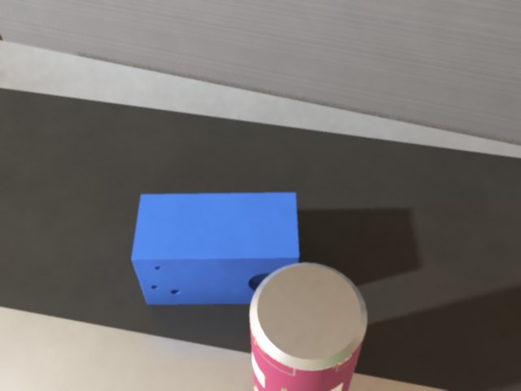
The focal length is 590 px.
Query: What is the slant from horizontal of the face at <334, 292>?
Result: 0°.
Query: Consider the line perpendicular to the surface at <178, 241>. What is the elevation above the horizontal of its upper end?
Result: 90°.
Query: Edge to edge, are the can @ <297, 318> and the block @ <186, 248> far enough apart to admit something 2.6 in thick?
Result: No.
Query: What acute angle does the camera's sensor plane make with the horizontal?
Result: 38°.
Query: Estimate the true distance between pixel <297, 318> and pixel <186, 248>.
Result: 4.8 in.
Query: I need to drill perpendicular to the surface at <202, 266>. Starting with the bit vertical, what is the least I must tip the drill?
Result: 90°.
